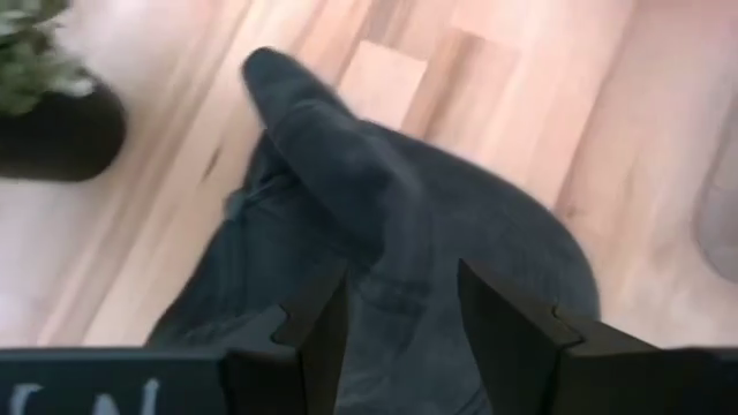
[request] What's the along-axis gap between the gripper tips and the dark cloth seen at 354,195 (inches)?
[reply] Close to 3.3 in.
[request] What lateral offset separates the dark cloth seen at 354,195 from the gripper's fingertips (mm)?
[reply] I'd say 19 mm left.
